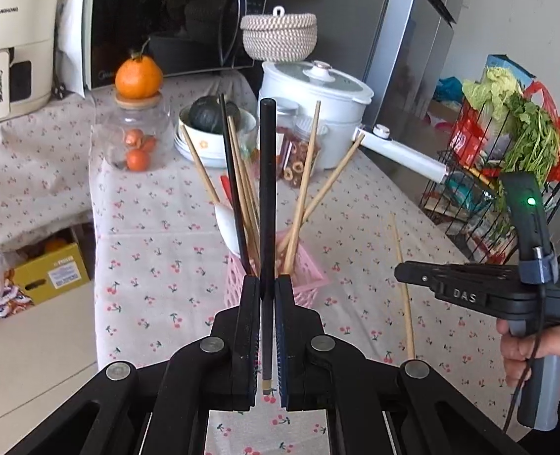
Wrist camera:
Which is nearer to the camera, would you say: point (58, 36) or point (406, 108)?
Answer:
Point (58, 36).
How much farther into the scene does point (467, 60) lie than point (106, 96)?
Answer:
About 166.8cm.
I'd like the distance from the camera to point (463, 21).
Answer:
About 202.5cm.
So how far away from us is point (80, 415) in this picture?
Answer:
About 4.8cm.
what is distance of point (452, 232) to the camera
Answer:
About 67.9cm.
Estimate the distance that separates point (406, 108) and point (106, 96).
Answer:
About 100.7cm.
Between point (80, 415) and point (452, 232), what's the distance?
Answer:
About 79.2cm.
